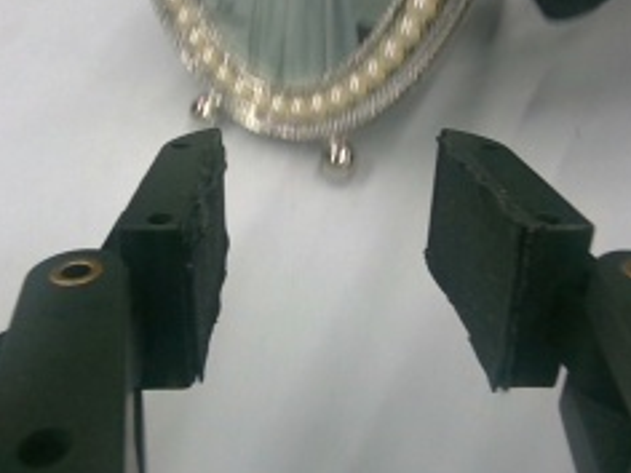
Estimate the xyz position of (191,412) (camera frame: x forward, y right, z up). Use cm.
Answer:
(15.5, -3.3, -4.6)

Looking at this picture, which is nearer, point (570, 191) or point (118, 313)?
point (118, 313)

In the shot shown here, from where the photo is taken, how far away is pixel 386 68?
161 mm

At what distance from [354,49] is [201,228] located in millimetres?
97

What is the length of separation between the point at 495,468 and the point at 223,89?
13.9 cm

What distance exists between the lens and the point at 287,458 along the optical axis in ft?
0.48

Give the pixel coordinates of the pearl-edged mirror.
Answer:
(316, 4)

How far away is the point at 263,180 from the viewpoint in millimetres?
198

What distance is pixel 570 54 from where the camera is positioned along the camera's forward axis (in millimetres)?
212

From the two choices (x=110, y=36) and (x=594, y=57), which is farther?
(x=110, y=36)

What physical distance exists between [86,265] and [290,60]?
0.12m

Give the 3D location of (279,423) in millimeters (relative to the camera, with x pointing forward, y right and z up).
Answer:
(151, -9, -48)

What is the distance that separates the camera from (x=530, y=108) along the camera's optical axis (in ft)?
0.66

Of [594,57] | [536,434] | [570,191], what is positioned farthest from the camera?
[594,57]

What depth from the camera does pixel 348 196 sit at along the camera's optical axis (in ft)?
0.62

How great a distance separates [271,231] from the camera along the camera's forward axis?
18.5 centimetres

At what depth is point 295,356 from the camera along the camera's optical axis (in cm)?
16.0

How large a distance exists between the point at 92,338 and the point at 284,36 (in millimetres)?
135
